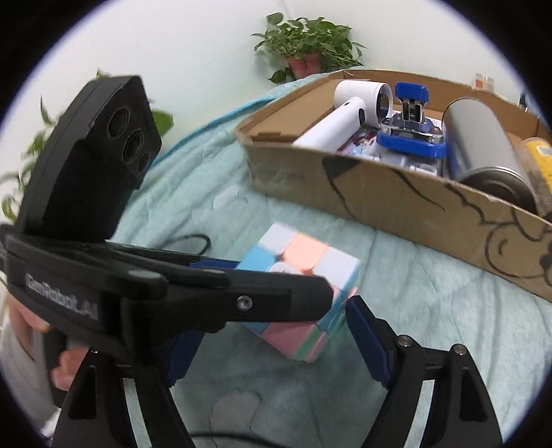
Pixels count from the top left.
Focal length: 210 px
Where in the image can you see a white hair dryer?

348,117

closer to camera: the spot at pixel 187,241 or the spot at pixel 406,161?

The spot at pixel 406,161.

Find the real distance, not the image one, between the spot at pixel 340,97 and the spot at pixel 144,222. Give it in centimetres.

~33.7 centimeters.

For this image, determine the depth of the cardboard box at 397,203. Give it in centimetres.

~12.9 centimeters.

